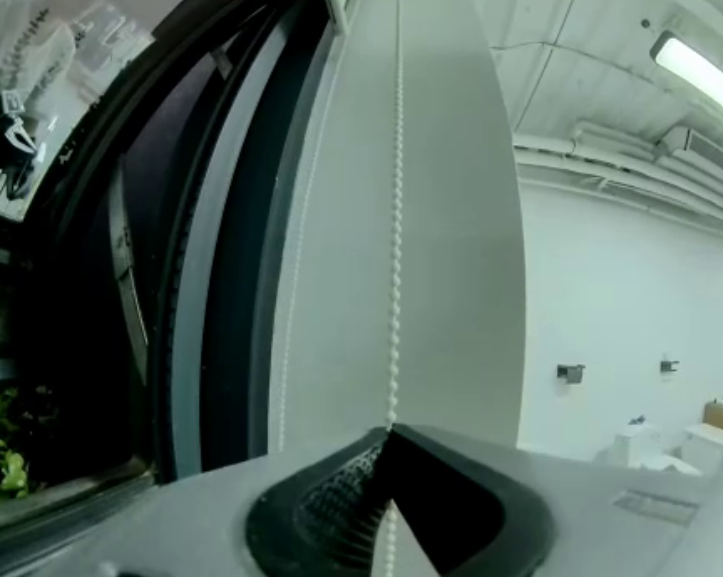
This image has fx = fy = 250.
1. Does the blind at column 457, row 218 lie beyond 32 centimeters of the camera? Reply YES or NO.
NO.
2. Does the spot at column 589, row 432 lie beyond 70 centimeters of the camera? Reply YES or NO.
YES.
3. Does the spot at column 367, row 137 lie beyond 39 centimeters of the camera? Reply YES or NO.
NO.
